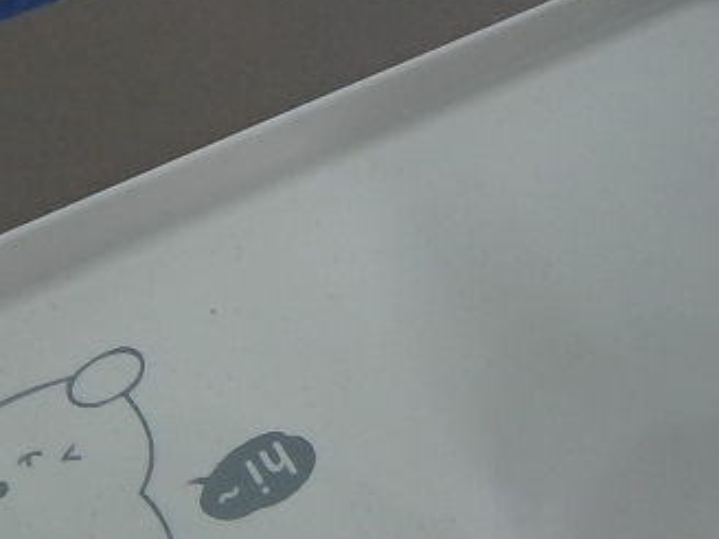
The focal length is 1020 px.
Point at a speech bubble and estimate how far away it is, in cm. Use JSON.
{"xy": [261, 474], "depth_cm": 24.0}
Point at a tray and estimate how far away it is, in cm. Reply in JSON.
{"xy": [652, 268], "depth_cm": 26.2}
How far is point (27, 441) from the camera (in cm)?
24.3
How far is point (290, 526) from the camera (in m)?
0.235
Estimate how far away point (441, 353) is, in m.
0.252
